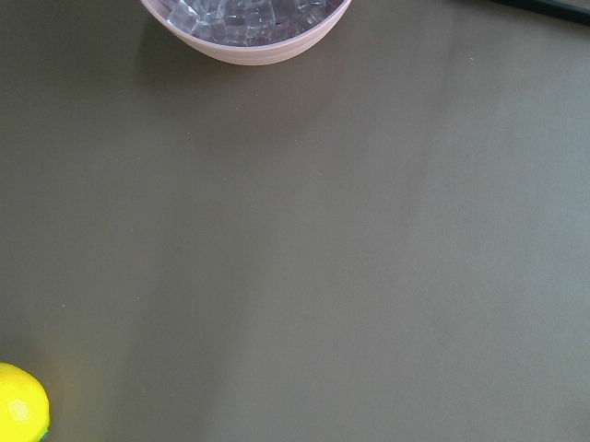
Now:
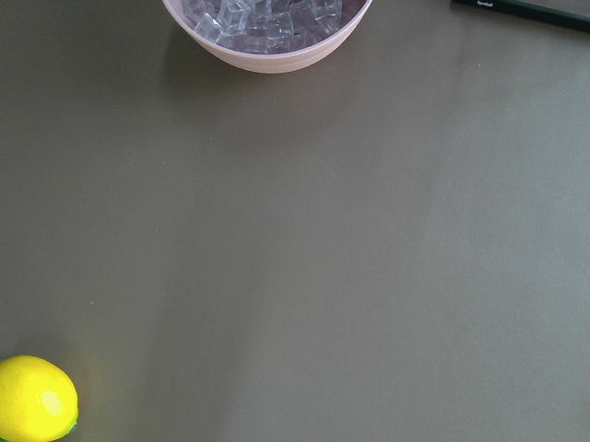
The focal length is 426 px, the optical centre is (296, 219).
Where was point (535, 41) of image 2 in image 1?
[530, 34]
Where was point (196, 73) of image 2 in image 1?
[173, 63]
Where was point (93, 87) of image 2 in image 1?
[63, 77]
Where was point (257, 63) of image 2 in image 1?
[235, 55]
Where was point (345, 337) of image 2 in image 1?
[327, 342]
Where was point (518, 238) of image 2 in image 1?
[507, 240]
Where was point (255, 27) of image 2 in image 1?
[234, 15]
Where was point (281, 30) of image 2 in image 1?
[262, 20]
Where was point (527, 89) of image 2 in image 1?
[521, 85]
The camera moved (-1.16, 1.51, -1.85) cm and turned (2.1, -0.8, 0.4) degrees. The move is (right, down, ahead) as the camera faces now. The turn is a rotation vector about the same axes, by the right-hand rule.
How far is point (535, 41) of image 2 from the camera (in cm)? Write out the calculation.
Match in image 1: (530, 34)
Lens distortion: small
With the camera's turn undone = (530, 34) rotated by (-2.1, 0.8, -0.4) degrees = (533, 49)
Shift in y = 49 − 41 = 8 px, too small to triangulate
Depth by eye ≈ 44.0 cm
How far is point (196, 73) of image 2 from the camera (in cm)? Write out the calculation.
Match in image 1: (173, 63)
Lens distortion: small
With the camera's turn undone = (173, 63) rotated by (-2.1, 0.8, -0.4) degrees = (180, 82)
Shift in x = 180 − 196 = -16 px
Pixels from centre = 180 − 296 = -116 px
Depth = (focal length × move right − pixels from centre × move ahead) ÷ shift = (426 × (-1.16) − (-116) × (-1.85)) ÷ (-16) = (-494.16 − 214.6) ÷ (-16) = -708.76 ÷ (-16) = 44.3 cm
